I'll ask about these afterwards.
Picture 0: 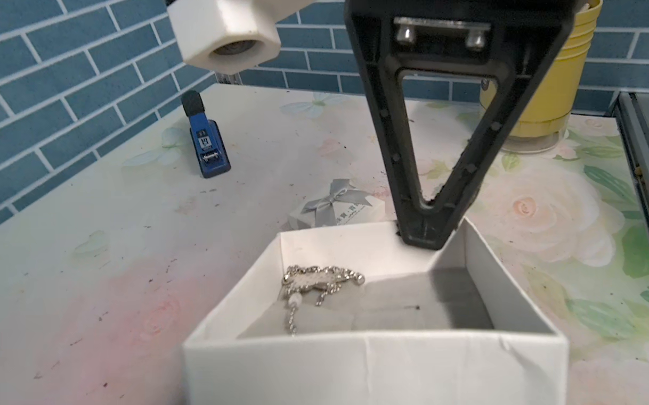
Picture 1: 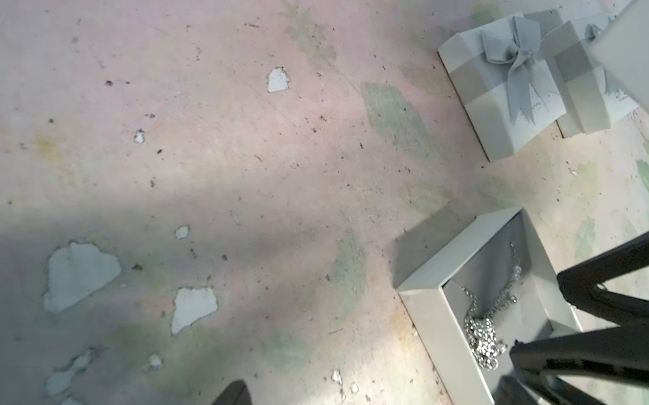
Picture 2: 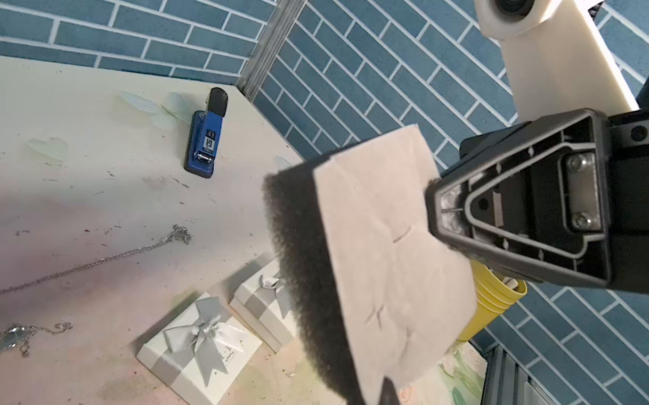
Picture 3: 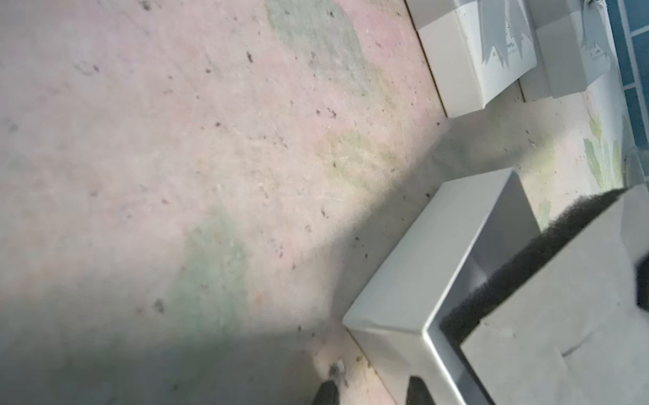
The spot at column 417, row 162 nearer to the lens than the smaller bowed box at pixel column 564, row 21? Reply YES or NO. YES
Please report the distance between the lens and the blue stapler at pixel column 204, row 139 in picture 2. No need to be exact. The blue stapler at pixel column 204, row 139 in picture 2 is at a depth of 51 centimetres.
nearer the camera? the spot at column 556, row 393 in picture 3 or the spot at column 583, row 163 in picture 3 Of the two, the spot at column 556, row 393 in picture 3 and the spot at column 583, row 163 in picture 3, the one nearest the camera is the spot at column 556, row 393 in picture 3.
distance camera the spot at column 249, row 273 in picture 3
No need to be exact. In camera coordinates, the spot at column 249, row 273 in picture 3 has a depth of 9 centimetres.
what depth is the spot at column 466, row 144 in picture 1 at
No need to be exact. The spot at column 466, row 144 in picture 1 has a depth from the camera of 20 centimetres.
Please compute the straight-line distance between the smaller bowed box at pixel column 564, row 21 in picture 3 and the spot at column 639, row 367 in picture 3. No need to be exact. The smaller bowed box at pixel column 564, row 21 in picture 3 and the spot at column 639, row 367 in picture 3 sit about 17 centimetres from each other.
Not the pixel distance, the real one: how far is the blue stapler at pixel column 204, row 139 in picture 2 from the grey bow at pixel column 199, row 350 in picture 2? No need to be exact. distance from the blue stapler at pixel column 204, row 139 in picture 2 to the grey bow at pixel column 199, row 350 in picture 2 is roughly 27 centimetres
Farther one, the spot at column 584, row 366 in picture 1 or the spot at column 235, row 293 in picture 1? From the camera's viewpoint, the farther of the spot at column 584, row 366 in picture 1 and the spot at column 235, row 293 in picture 1 is the spot at column 235, row 293 in picture 1.
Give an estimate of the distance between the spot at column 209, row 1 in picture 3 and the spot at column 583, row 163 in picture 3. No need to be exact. A string stretched from the spot at column 209, row 1 in picture 3 to the spot at column 583, row 163 in picture 3 would measure 29 centimetres.
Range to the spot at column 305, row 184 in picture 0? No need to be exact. The distance between the lens and the spot at column 305, row 184 in picture 0 is 44 centimetres.
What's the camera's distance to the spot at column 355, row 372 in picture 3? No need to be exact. From where the picture was taken, the spot at column 355, row 372 in picture 3 is about 11 centimetres away.
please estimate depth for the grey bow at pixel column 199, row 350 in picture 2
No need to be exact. The grey bow at pixel column 199, row 350 in picture 2 sits 33 centimetres from the camera.
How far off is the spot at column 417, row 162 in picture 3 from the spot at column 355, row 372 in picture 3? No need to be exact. In the real scene, the spot at column 355, row 372 in picture 3 and the spot at column 417, row 162 in picture 3 are separated by 7 centimetres, point to point.
